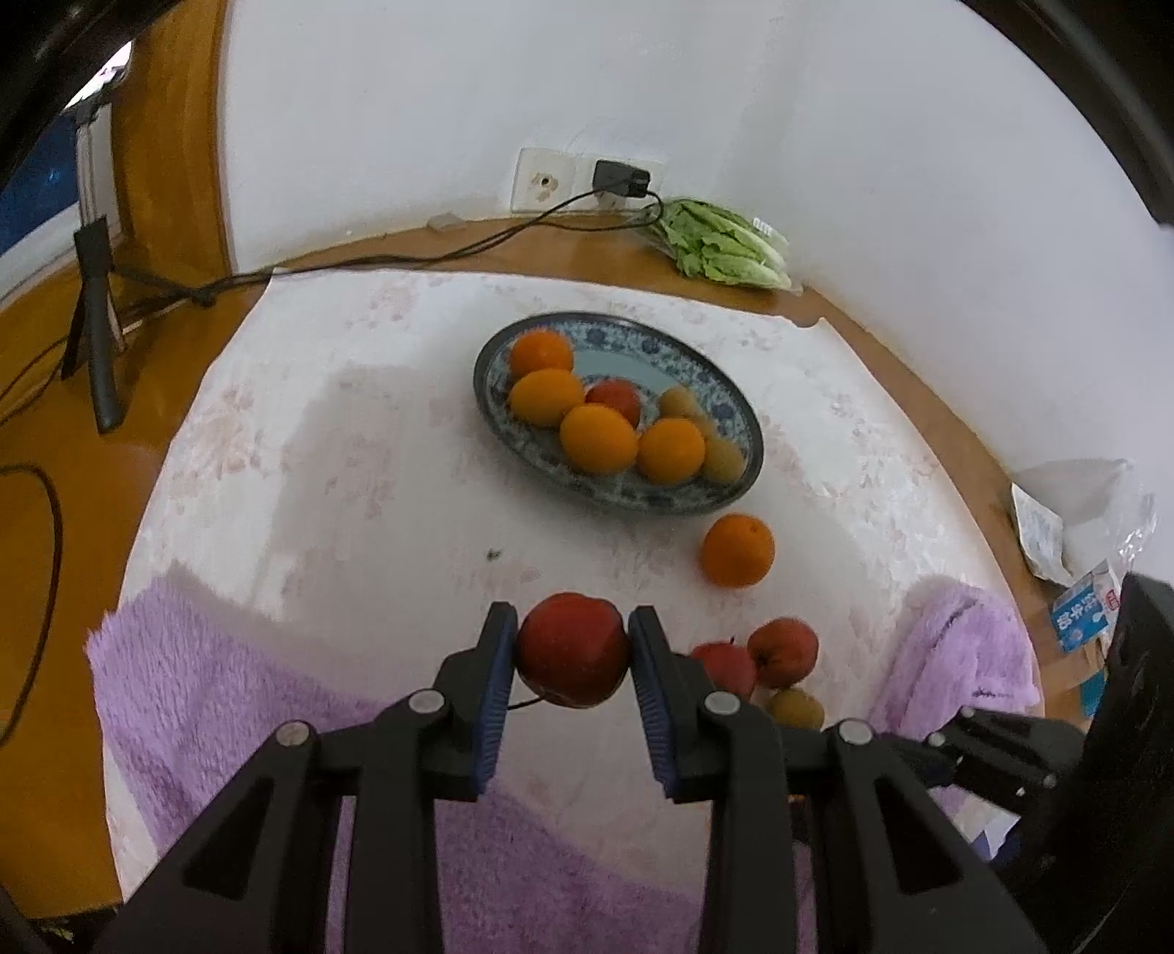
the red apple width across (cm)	2.9
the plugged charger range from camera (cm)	45.8
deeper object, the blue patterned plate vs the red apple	blue patterned plate
